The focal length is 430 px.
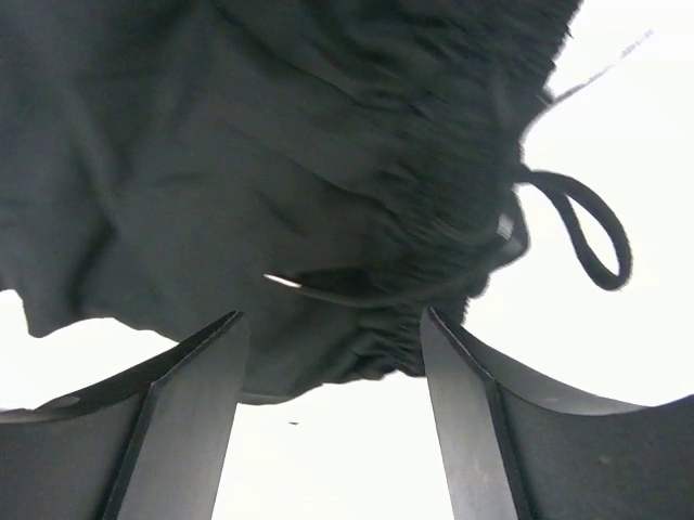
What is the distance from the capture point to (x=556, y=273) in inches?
7.09

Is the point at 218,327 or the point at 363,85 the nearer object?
the point at 218,327

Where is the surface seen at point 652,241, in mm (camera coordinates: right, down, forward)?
(115, -8, 161)

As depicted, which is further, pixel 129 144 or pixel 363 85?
pixel 129 144

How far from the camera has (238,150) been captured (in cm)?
19.4

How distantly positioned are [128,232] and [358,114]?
0.143 metres

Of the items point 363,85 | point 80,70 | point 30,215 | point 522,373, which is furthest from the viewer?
point 30,215

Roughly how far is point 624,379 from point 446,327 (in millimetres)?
123

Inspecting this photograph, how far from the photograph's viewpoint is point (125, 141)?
0.208m

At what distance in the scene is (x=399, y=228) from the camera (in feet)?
0.616

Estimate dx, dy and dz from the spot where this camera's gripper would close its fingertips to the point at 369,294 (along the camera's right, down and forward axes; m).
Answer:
(0.015, -0.005, 0.055)

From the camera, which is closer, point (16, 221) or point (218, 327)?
point (218, 327)

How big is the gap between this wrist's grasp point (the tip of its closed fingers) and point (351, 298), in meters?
0.058

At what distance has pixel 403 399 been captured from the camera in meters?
0.242

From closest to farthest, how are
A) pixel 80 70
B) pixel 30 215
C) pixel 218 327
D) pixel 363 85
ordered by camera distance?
pixel 218 327
pixel 363 85
pixel 80 70
pixel 30 215

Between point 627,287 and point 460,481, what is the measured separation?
119 mm

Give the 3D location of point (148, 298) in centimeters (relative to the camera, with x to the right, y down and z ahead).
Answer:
(-11.9, 2.1, 25.3)

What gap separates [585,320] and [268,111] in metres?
0.162

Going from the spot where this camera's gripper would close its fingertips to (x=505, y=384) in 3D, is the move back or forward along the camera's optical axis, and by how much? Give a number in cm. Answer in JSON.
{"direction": "back", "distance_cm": 6.8}

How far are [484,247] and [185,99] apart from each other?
146 mm

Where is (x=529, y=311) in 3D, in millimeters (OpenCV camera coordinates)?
(81, 22, 192)

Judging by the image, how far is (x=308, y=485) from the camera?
12.27 inches

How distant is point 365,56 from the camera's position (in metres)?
0.165

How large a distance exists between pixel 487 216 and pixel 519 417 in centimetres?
12.1

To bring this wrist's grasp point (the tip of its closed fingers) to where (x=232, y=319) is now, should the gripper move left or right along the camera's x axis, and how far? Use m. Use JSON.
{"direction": "left", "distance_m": 0.031}

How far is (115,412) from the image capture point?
6.7cm

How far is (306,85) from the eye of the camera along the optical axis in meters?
0.173
